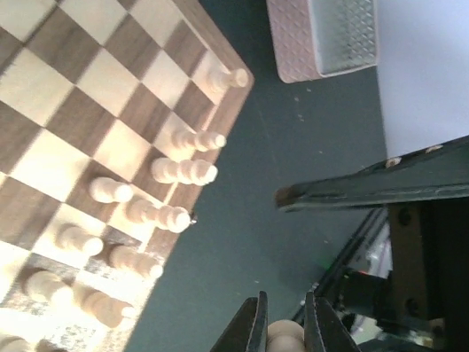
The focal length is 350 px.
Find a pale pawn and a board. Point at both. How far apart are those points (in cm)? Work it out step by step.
Pale pawn: pixel (74, 238), depth ≈ 19.7 cm
Board: pixel (107, 60), depth ≈ 21.2 cm
Gap in the image plane ≈ 10.8 cm
Depth gap = 21.2 - 19.7 = 1.5 cm
Total distance = √(gap in the image plane² + depth gap²) = √(10.8² + 1.5²) = 10.9 cm
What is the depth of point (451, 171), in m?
0.106
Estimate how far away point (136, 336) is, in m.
0.269
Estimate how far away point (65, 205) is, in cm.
19.9
